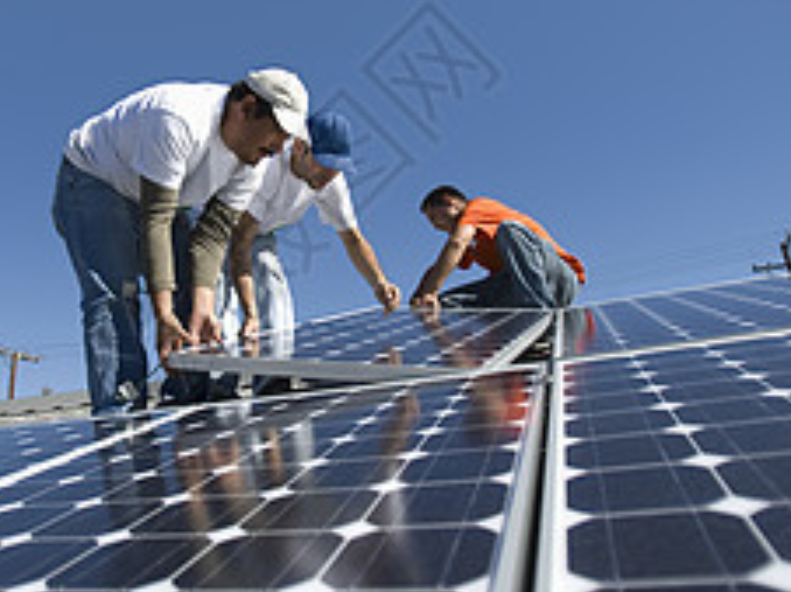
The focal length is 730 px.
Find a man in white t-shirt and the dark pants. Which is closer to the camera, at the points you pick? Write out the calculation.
Man in white t-shirt: pixel (152, 215), depth ≈ 264.1 cm
Dark pants: pixel (519, 274), depth ≈ 361.1 cm
Depths: 264.1 < 361.1
Closer to the camera: man in white t-shirt
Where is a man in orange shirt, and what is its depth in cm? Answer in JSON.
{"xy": [495, 253], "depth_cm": 388.6}
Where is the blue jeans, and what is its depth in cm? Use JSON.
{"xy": [103, 278], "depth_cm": 284.1}
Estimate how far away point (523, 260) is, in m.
3.618
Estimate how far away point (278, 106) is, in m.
2.709
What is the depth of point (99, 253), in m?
2.846
